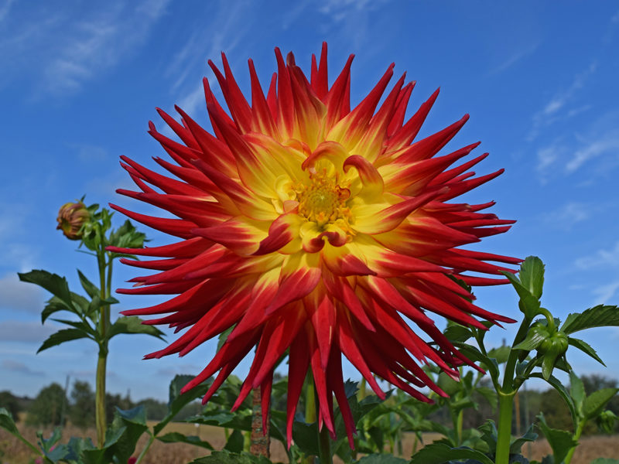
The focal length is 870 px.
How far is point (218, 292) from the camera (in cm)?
30.0
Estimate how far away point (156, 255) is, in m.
0.304
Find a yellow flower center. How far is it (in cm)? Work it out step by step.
Pixel: (323, 199)
Edge pixels: (300, 185), (349, 216)
Size in the image = √((349 − 300)² + (216 − 185)²) = 58 px
Actual size ≈ 2.1 cm
Depth = focal length × actual size / size in the image = 870 × 2.1 / 58 = 31.5 cm
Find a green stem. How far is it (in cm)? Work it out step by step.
Pixel: (102, 351)
Edge pixels: (99, 447), (102, 247)
Size in the image = √((102 − 99)² + (447 − 247)²) = 200 px
Actual size ≈ 10.7 cm
Depth = focal length × actual size / size in the image = 870 × 10.7 / 200 = 46.5 cm
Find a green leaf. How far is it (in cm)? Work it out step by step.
Pixel: (179, 398)
Edge pixels: (154, 433), (193, 376)
Size in the image = √((193 − 154)² + (433 − 376)²) = 69 px
Actual size ≈ 3.4 cm
Depth = focal length × actual size / size in the image = 870 × 3.4 / 69 = 42.9 cm
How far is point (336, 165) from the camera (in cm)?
31.7
